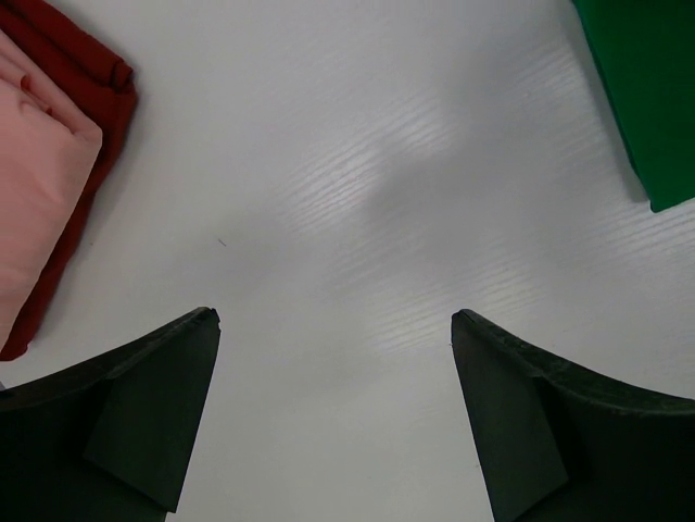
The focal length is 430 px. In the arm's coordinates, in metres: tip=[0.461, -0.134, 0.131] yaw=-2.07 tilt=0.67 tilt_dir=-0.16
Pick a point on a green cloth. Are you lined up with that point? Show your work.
Green cloth: pixel (641, 38)
Going straight down, the gripper lands at: (388, 245)
Gap right in the image ≈ 0.114 m
Gap up in the image ≈ 0.102 m
Image right, in the arm's axes = (cos(yaw), sin(yaw)) = (cos(-2.07), sin(-2.07)) = (-0.479, -0.878)
Image up, in the arm's axes = (-sin(yaw), cos(yaw)) = (0.878, -0.479)
Move = gap right × image right + gap up × image up = 0.114 × (-0.479, -0.878) + 0.102 × (0.878, -0.479) = (0.035, -0.149) m
Goal = tip + move = (0.461, -0.134) + (0.035, -0.149) = (0.496, -0.283) m
Distance to move = √(0.035² + (-0.149)²) = 0.153 m
Lined up (within 0.02 m)? 0.153 ≥ 0.02, so no
